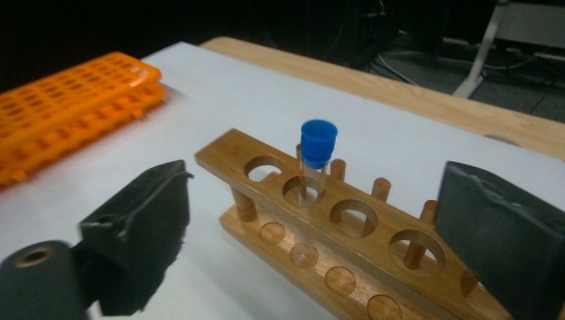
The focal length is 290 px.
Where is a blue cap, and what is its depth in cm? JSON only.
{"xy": [319, 130], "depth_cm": 12.9}
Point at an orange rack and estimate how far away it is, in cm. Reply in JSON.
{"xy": [69, 107], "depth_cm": 32.3}
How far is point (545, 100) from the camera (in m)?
1.367
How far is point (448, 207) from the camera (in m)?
0.083
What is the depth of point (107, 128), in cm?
35.9
